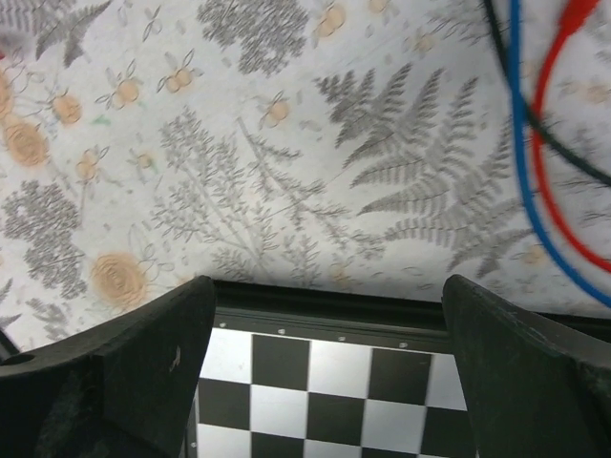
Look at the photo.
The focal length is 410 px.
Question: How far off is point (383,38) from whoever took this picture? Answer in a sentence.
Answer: The estimated depth of point (383,38) from the camera is 0.228 m.

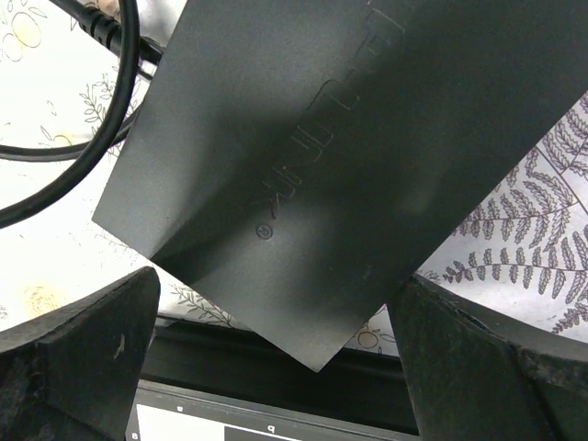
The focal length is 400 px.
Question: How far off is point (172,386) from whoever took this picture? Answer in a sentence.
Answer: The estimated depth of point (172,386) from the camera is 0.142 m.

